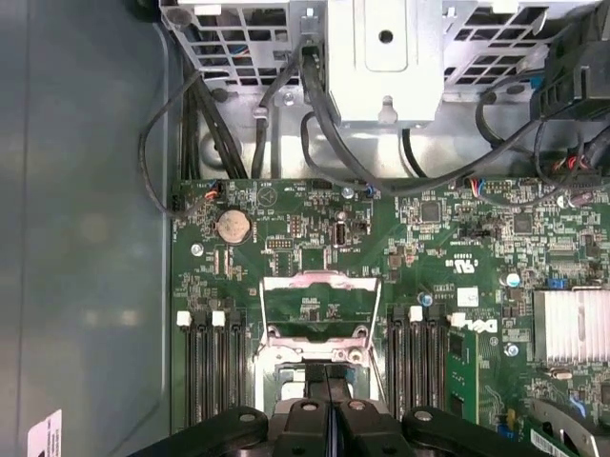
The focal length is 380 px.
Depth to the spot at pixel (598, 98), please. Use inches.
6.4

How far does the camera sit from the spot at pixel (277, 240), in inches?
9.3

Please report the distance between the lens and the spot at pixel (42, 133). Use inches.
4.8

